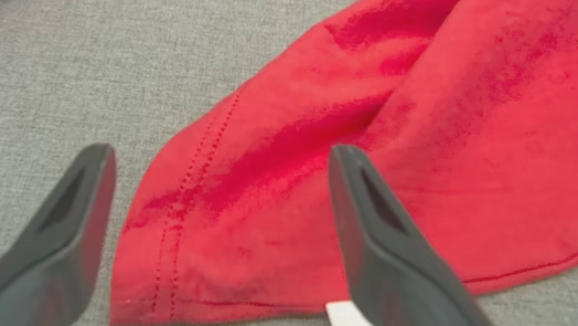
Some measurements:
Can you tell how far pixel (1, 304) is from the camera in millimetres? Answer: Maybe 66 millimetres.
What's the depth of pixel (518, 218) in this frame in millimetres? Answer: Close to 194 millimetres.
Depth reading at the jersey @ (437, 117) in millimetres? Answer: About 194 millimetres from the camera.
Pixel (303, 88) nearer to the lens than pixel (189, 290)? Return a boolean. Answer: False
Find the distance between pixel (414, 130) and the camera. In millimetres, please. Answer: The camera is 188 millimetres from pixel (414, 130).
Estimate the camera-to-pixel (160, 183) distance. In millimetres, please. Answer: 164 millimetres.
